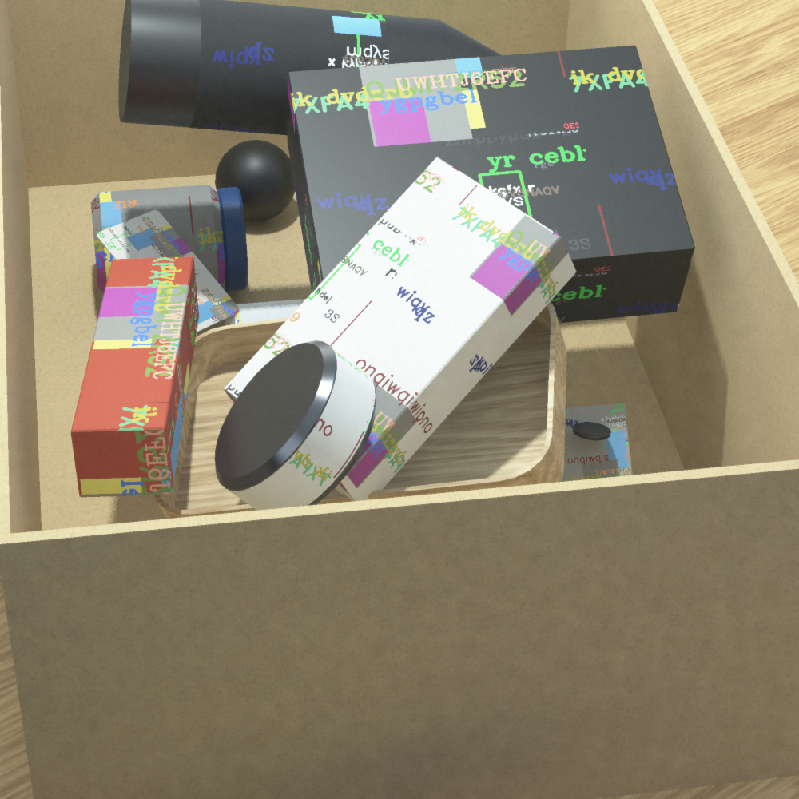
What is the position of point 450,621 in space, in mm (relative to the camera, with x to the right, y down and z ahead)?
(24, 103, 944)

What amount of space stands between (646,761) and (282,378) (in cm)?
27.2

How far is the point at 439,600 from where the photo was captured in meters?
0.934

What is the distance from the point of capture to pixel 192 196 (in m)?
1.320

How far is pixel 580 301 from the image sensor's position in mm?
1119

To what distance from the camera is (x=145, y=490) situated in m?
1.007

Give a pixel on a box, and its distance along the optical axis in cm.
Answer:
(514, 145), 112.7 cm

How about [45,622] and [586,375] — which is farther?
[586,375]

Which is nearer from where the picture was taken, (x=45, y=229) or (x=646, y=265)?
(x=646, y=265)

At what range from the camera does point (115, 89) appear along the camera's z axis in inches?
55.72

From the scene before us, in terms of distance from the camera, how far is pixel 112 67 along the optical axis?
1404 mm

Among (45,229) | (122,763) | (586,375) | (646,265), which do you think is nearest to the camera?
(122,763)

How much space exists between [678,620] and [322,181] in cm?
31.6

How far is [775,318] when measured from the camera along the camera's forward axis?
1045 mm

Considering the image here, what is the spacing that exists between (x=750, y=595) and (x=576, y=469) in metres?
0.188

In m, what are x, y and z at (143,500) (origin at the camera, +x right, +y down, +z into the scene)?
(-0.152, 0.060, 1.207)

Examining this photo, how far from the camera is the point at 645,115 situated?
1.145 metres

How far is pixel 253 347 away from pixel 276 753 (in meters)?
0.259
